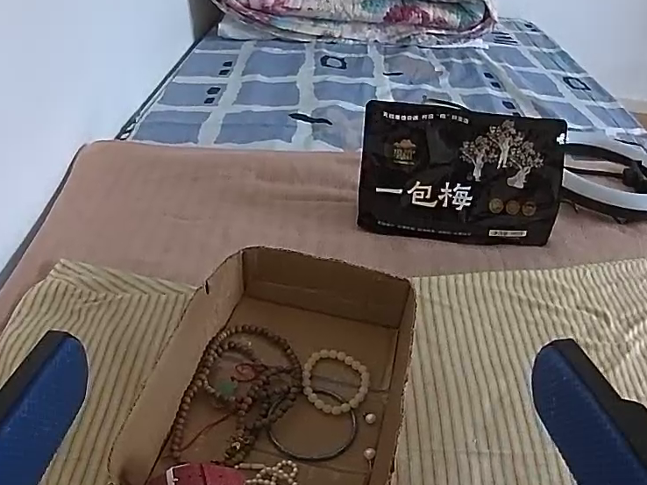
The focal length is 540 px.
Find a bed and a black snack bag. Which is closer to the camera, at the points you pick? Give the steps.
Bed: at (162, 194), depth ≈ 67.3 cm
Black snack bag: at (460, 181), depth ≈ 59.3 cm
Comparison: 59.3 < 67.3
Closer to the camera: black snack bag
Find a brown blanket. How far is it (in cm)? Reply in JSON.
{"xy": [215, 194], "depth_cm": 67.9}
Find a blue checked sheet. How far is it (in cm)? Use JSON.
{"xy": [373, 75], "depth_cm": 110.0}
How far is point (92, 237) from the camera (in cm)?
58.9
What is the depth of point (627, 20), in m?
1.669
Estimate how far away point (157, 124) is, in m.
0.891
